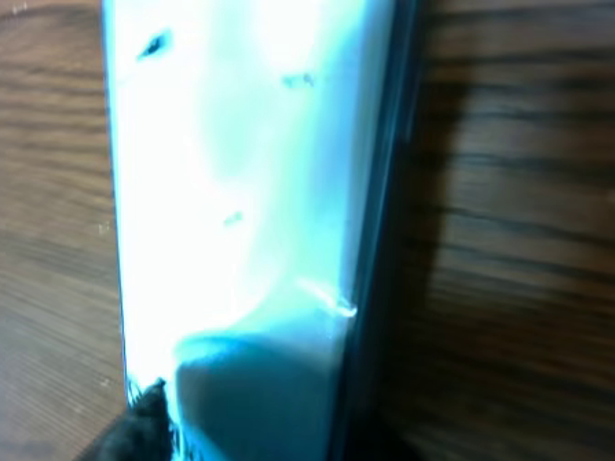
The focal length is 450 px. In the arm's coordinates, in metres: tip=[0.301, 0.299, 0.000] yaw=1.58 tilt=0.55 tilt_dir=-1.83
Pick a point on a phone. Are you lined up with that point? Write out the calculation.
Phone: at (262, 87)
Going straight down, the gripper lands at: (264, 409)
Gap right in the picture: about 0.000 m
Gap up in the picture: about 0.064 m
Picture right, in the arm's axes = (cos(yaw), sin(yaw)) = (cos(1.58), sin(1.58)) = (-0.009, 1.000)
Picture up, in the arm's axes = (-sin(yaw), cos(yaw)) = (-1.000, -0.009)
Move = gap right * picture right + gap up * picture up = 0.000 * (-0.009, 1.000) + 0.064 * (-1.000, -0.009) = (-0.064, -0.001) m
Goal = tip + move = (0.301, 0.299) + (-0.064, -0.001) = (0.237, 0.298) m
Length of the move = sqrt((-0.064)^2 + (-0.001)^2) = 0.064 m
Lined up (within 0.02 m)? 0.064 >= 0.02, so no
